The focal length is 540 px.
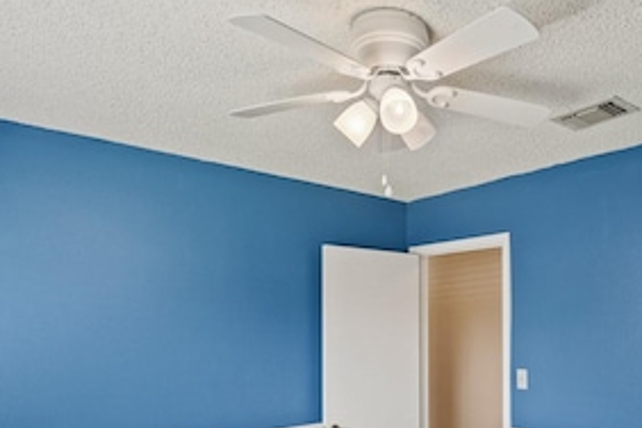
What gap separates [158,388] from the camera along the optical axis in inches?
109

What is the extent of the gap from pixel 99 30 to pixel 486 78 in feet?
4.11

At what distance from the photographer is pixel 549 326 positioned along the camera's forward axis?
2.73 m

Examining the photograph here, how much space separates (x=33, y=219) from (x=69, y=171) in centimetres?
27

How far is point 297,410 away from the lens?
123 inches

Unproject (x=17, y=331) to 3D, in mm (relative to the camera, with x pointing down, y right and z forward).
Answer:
(538, -1263, 2525)

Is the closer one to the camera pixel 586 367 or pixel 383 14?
pixel 383 14

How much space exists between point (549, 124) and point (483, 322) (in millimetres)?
2597

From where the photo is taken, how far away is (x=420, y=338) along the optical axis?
3564mm

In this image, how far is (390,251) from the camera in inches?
144

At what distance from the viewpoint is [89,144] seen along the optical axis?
9.36 feet

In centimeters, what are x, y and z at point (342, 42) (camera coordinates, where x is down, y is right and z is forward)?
(-52, 9, 183)

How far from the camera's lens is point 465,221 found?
3.37 metres

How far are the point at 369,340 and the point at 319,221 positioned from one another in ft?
2.65

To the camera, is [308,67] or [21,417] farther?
[21,417]

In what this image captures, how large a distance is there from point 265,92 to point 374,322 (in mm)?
1697

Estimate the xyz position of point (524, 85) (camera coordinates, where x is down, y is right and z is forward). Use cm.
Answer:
(-47, 78, 202)

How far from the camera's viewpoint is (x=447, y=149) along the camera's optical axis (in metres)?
2.74

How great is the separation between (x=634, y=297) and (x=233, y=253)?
213 centimetres

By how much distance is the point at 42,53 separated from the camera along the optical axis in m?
2.08

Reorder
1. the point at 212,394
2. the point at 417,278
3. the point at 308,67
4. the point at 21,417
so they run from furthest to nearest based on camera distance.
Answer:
the point at 417,278 → the point at 212,394 → the point at 21,417 → the point at 308,67

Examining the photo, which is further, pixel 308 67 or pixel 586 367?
pixel 586 367

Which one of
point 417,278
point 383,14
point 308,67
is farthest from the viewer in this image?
point 417,278
